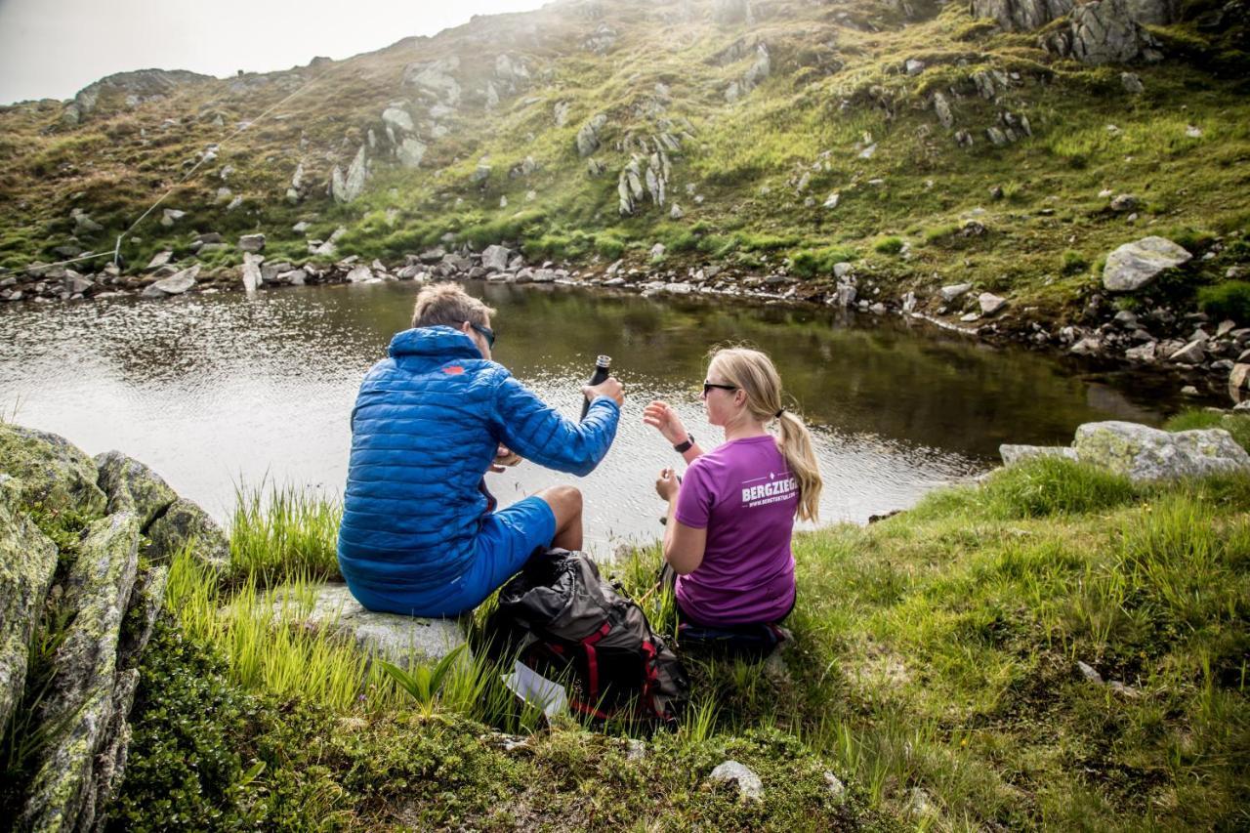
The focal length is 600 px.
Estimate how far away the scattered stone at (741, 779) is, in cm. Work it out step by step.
Edges: (714, 767), (764, 793)
Actual size ≈ 24.6 cm
Size in the image = √((764 − 714)² + (793 − 767)²) = 56 px
Distance from the camera = focal length × actual size / size in the image = 600 × 24.6 / 56 = 263.6 cm
